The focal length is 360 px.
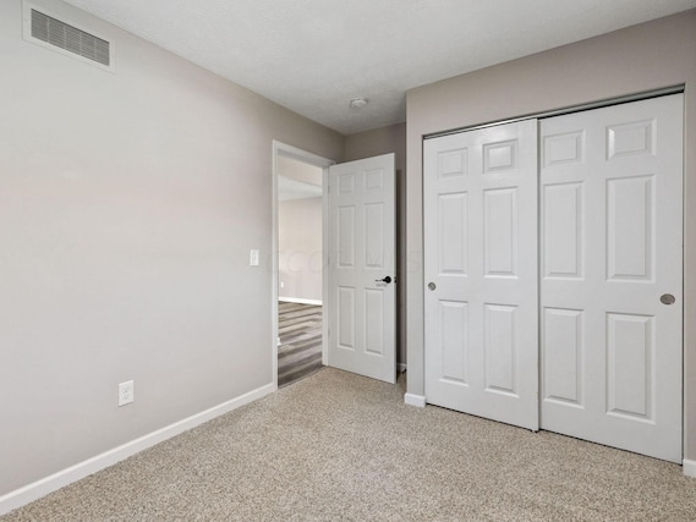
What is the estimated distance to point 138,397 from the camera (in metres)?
2.08

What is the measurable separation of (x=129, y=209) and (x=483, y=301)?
2335 millimetres

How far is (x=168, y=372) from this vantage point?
223 cm

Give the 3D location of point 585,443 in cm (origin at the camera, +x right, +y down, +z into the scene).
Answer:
(143, 110, 217)

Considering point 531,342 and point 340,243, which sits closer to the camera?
point 531,342

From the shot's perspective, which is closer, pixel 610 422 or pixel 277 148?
pixel 610 422

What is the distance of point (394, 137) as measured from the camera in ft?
11.7

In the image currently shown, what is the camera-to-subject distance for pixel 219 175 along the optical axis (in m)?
2.53

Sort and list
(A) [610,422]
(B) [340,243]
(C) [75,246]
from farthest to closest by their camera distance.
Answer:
(B) [340,243], (A) [610,422], (C) [75,246]

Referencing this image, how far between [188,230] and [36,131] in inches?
35.4

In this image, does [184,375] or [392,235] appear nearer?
[184,375]

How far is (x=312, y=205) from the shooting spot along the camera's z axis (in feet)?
26.2

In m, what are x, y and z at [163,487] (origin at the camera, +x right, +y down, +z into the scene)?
(-0.91, 1.12, 1.74)

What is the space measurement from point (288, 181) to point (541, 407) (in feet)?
17.1

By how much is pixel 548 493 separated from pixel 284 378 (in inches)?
88.5

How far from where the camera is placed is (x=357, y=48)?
2195 millimetres

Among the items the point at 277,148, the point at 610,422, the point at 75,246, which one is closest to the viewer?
the point at 75,246

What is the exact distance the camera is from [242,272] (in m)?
2.73

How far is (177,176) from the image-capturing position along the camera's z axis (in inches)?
89.4

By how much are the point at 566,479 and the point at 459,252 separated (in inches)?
56.4

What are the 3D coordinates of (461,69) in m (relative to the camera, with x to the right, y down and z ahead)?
(0.78, -1.31, 2.44)

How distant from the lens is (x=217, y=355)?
2538 millimetres

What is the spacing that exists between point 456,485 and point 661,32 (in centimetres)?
261
